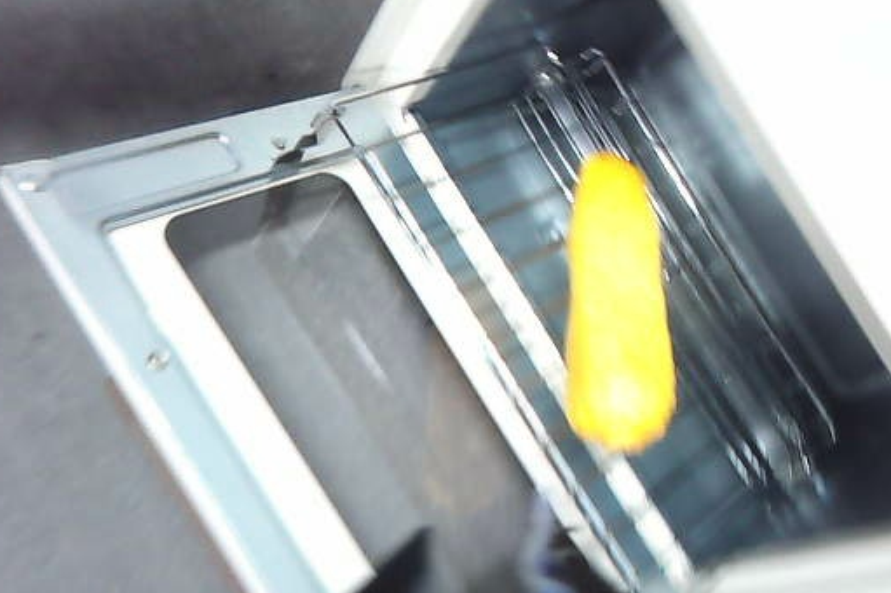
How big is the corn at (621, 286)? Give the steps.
True size ≈ 12.7 cm
Opposite edges: (621, 157), (621, 452)
Size in pixels = 452 − 157 = 295 px
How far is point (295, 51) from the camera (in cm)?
41.0
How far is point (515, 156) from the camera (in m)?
0.406
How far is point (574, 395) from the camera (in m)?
0.309
